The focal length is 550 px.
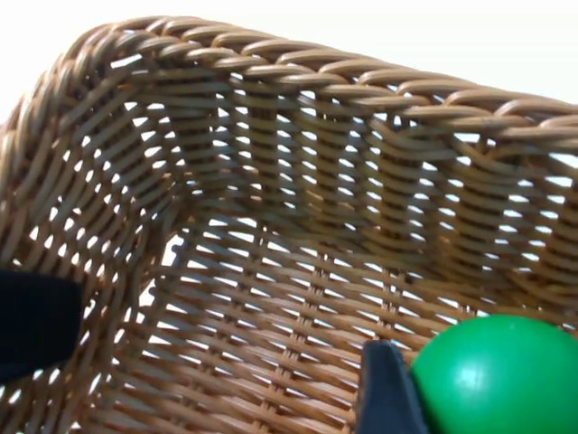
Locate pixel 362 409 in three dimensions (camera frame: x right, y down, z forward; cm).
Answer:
(1.2, 2.9, 9.0)

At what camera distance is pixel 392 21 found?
1.216 feet

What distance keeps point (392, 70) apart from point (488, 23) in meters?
0.239

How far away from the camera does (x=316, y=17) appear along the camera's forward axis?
0.381 m

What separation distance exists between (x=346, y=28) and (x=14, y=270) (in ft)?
0.964

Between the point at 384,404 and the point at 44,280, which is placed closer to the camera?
the point at 384,404

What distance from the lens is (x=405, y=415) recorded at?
3.45 inches

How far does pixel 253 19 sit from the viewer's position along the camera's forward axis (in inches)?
15.26

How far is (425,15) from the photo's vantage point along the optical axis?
0.369m

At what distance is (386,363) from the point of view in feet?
0.345

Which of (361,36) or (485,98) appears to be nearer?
(485,98)

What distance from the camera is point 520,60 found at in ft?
1.117

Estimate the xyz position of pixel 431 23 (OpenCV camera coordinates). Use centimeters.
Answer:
(9.4, -13.7, 36.5)

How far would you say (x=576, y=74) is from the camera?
330mm

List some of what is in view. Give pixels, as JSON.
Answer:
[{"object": "green ball", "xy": [497, 374]}, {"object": "basket walls", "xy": [298, 136]}]

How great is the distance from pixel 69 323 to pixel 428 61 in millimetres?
281

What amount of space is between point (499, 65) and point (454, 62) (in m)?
0.027

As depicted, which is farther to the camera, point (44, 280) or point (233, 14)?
point (233, 14)
